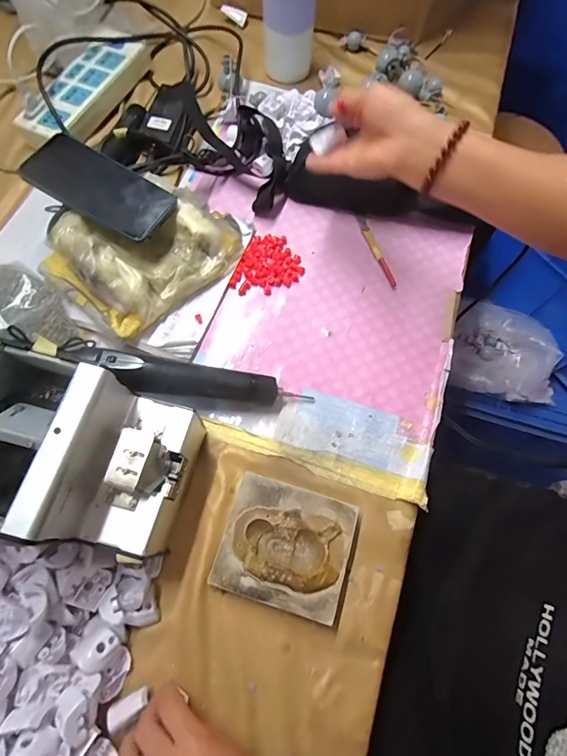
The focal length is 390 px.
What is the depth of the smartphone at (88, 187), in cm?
46.2
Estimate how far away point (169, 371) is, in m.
0.390
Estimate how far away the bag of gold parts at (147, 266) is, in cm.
47.3
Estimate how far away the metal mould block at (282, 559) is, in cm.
36.8
